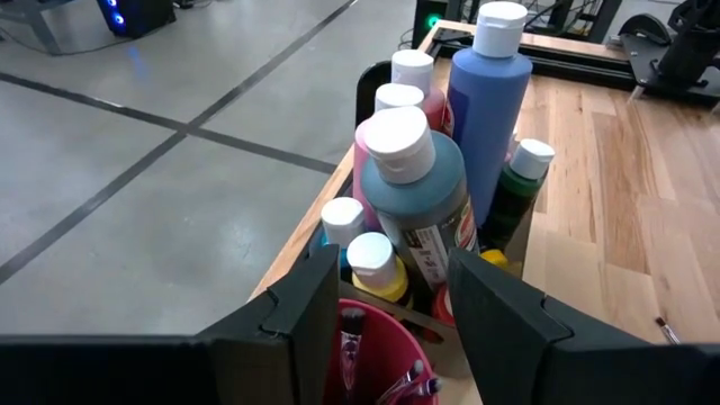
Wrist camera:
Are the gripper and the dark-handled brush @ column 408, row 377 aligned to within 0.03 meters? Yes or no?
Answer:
No.
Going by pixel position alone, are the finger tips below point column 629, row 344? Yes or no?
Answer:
No.
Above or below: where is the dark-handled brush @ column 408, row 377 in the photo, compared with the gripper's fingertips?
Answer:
Below.
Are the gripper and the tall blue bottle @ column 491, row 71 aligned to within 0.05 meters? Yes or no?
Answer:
No.
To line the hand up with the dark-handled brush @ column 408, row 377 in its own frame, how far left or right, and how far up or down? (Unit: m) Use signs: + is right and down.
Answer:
[0.008, 0.057]
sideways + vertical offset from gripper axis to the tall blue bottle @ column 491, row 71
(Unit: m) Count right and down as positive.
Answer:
[0.067, -0.057]
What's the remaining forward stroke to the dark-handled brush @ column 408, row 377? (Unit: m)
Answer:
0.014
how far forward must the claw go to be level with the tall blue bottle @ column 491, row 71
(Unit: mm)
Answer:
136
